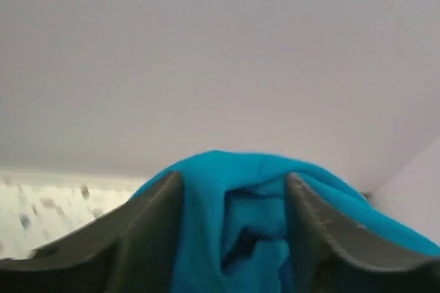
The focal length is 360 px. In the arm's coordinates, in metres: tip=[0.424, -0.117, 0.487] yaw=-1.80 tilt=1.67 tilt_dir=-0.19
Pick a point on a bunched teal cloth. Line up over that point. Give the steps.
Bunched teal cloth: pixel (246, 254)
Spot straight below the gripper: (232, 178)
Offset right in the image: about 0.013 m
Offset up in the image: about -0.025 m
Image right, in the arm's axes = (cos(yaw), sin(yaw)) = (cos(-1.80), sin(-1.80)) = (-0.227, -0.974)
Image up, in the arm's axes = (-sin(yaw), cos(yaw)) = (0.974, -0.227)
Move = offset right * image right + offset up * image up = 0.013 * (-0.227, -0.974) + (-0.025) * (0.974, -0.227) = (-0.027, -0.007) m
Goal = tip + move = (0.424, -0.117) + (-0.027, -0.007) = (0.397, -0.124) m
Distance to move = sqrt((-0.027)^2 + (-0.007)^2) = 0.028 m
Lined up before the move (within 0.02 m)? 0.028 >= 0.02, so no
